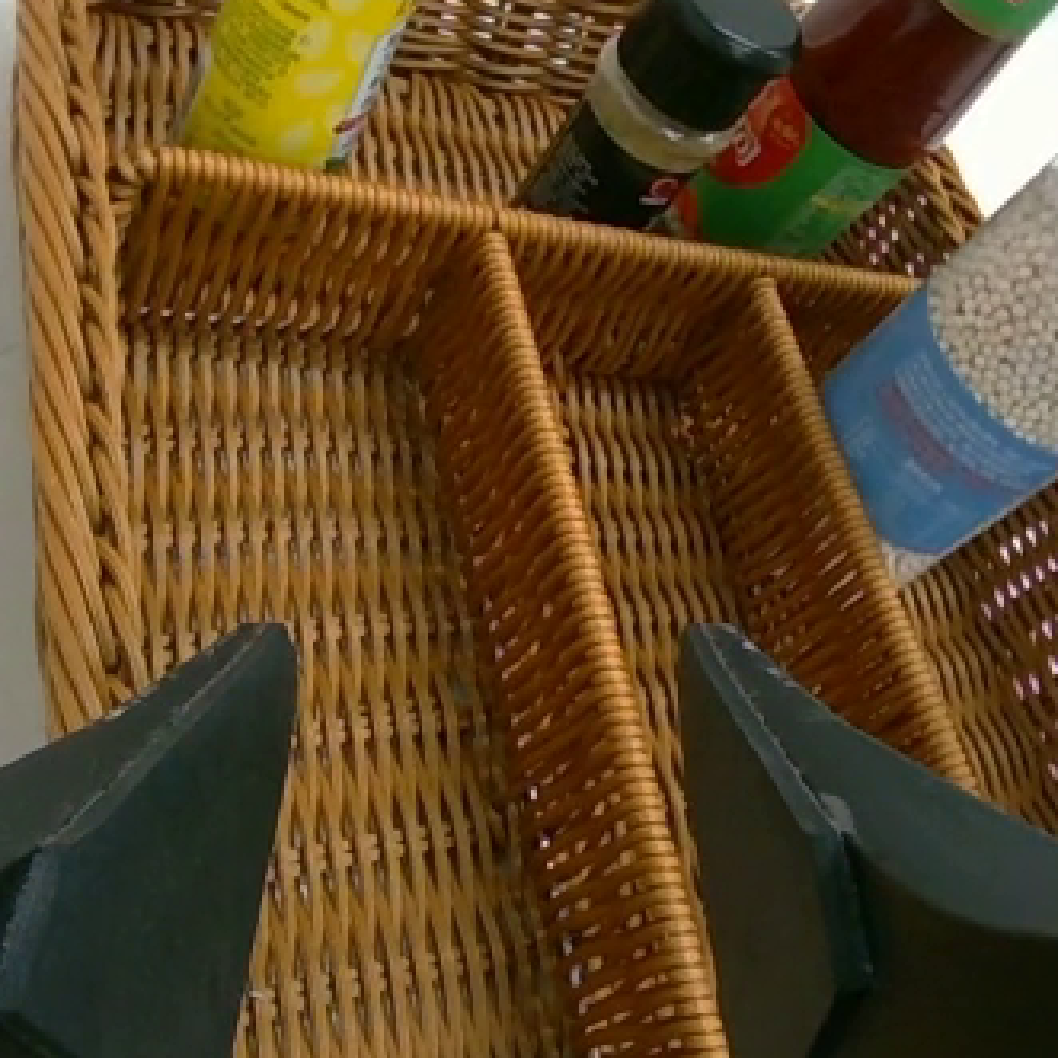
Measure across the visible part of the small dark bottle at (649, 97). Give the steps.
Physical span ≈ 3.7 cm
Edge pixels: (600, 64), (722, 146)
Span in pixels = √((722 − 600)² + (146 − 64)²) = 147 px
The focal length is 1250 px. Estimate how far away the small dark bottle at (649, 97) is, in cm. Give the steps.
Distance from the camera = focal length × physical span ÷ span in pixels = 1250 × 3.7 ÷ 147 = 31.5 cm
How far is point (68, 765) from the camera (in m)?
0.10
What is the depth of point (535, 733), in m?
0.27
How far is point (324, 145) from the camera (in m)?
0.29
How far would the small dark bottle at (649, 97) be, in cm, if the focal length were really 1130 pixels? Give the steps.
Distance from the camera = focal length × physical span ÷ span in pixels = 1130 × 3.7 ÷ 147 = 28.4 cm
